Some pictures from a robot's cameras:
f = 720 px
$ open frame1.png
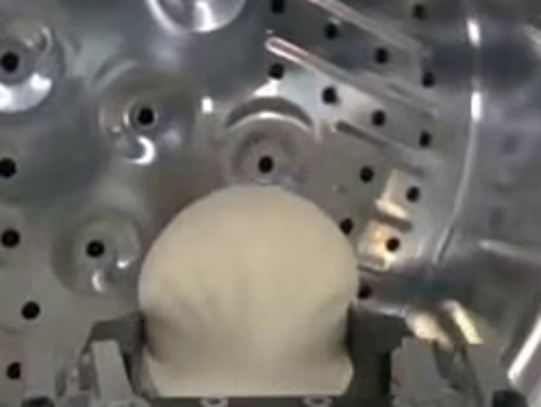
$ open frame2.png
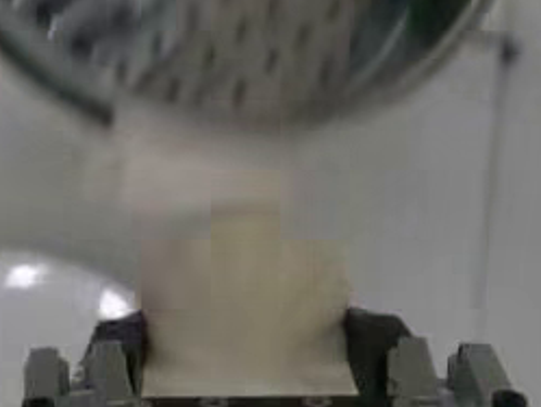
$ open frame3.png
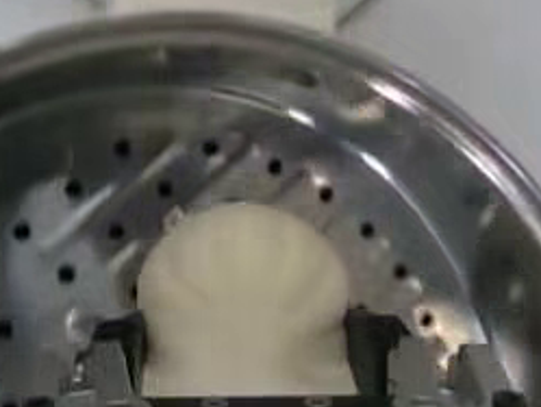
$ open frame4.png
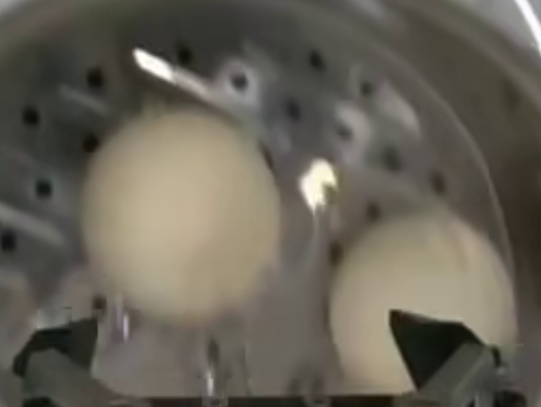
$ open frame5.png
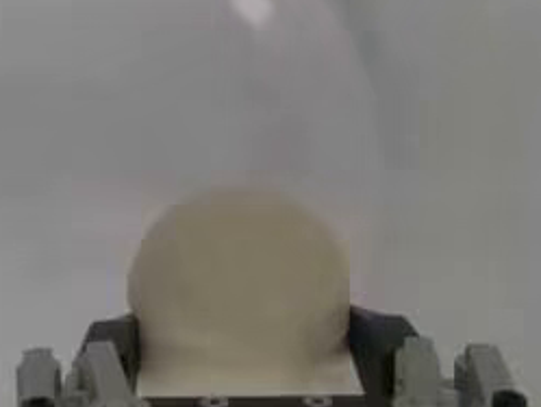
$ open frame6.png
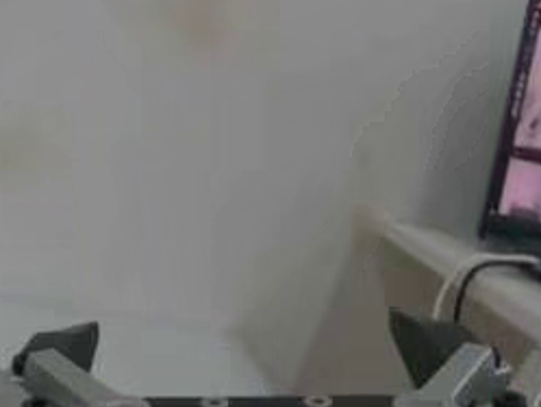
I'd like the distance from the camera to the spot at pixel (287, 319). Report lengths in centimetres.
80.4
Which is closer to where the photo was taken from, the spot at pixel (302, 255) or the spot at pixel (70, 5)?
spot at pixel (70, 5)
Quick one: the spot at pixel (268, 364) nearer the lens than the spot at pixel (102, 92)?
no
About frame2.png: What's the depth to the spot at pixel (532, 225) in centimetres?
63.3
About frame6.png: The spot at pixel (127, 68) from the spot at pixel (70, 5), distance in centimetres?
7.9
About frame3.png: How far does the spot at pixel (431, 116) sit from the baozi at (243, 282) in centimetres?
8.3
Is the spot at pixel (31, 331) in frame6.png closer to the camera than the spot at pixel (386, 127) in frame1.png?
no
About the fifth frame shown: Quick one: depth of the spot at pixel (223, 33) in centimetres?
34.9
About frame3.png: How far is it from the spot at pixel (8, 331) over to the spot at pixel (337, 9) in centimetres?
30.6
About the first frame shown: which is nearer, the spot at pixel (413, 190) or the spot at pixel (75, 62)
spot at pixel (75, 62)
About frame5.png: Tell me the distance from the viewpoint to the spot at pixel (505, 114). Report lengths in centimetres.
42.5
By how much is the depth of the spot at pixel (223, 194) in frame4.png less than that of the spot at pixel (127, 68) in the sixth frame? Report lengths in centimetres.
44.5
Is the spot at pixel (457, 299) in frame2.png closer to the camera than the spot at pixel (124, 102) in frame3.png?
no
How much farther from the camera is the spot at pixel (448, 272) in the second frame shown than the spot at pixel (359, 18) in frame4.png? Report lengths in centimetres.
32.4
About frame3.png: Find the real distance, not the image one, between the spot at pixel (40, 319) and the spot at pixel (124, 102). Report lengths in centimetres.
8.8
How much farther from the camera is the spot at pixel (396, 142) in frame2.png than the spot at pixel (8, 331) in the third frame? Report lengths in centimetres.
32.1
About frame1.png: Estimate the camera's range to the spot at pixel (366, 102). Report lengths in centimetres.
29.1
